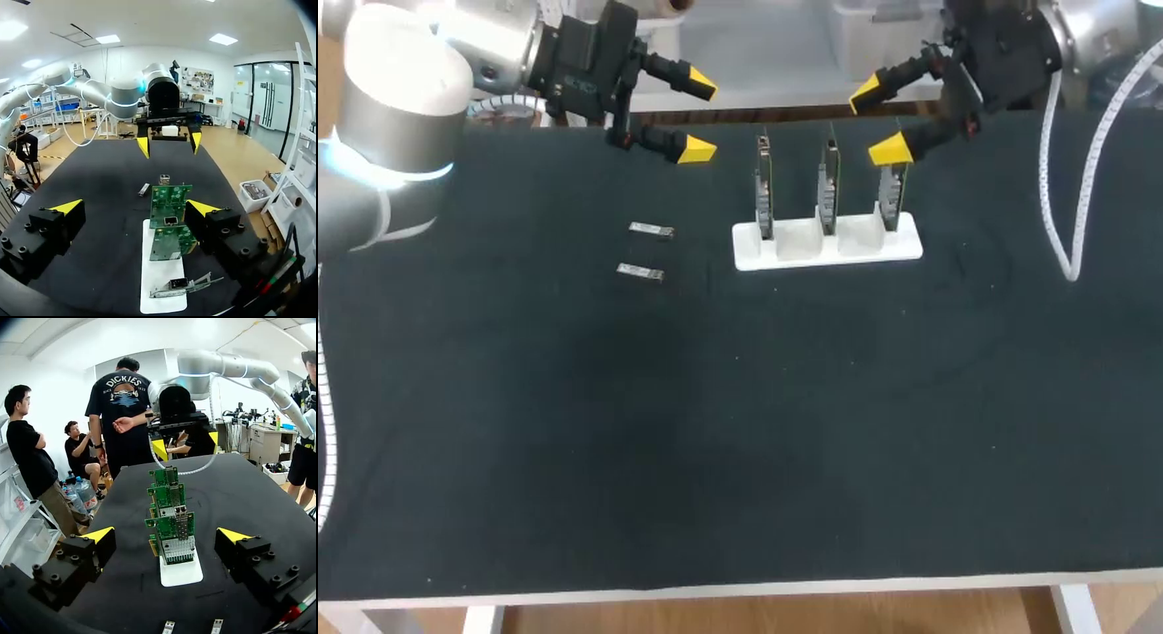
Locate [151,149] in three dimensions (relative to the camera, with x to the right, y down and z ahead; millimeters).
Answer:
(-33, -40, 667)

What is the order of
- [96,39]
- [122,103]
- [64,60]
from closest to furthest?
[122,103], [96,39], [64,60]

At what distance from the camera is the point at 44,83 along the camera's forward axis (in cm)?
40.8

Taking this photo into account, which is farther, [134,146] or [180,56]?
[180,56]

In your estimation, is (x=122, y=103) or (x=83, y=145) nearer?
(x=122, y=103)

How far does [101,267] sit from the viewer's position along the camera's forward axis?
0.191m

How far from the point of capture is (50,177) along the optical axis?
403 millimetres

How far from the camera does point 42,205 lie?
0.285 m

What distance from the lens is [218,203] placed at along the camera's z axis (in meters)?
0.372

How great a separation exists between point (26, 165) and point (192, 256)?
1.867 metres

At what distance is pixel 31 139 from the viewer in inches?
47.81

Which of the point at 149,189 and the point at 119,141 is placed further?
the point at 119,141

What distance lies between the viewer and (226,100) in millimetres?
3890

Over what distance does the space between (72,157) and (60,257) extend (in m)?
0.466

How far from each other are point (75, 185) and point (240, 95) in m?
4.736

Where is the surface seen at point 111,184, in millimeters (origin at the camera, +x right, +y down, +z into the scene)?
(-150, 87, 423)

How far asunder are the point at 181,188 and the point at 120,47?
4.450 m

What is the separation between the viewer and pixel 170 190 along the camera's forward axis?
21.9cm

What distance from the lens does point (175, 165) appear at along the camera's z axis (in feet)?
1.824

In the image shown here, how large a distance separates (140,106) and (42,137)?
306.8cm

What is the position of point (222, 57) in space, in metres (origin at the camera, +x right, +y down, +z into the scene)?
(2.192, -3.142, 3.210)

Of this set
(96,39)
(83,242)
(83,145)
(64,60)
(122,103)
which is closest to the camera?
(83,242)

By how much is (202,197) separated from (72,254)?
14.89 inches
